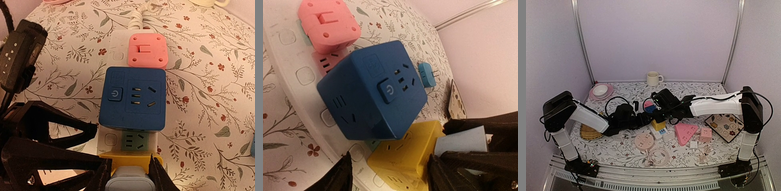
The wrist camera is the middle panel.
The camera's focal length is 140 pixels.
[request] lateral offset of the yellow cube socket @ (411,139) from the gripper fingers (inches)? Tell me briefly.
[reply] Best guess: 0.7 in right.
[request] What is the depth value of the yellow cube socket @ (411,139) (inches)? Answer in a sentence.
[reply] That's 4.6 in.
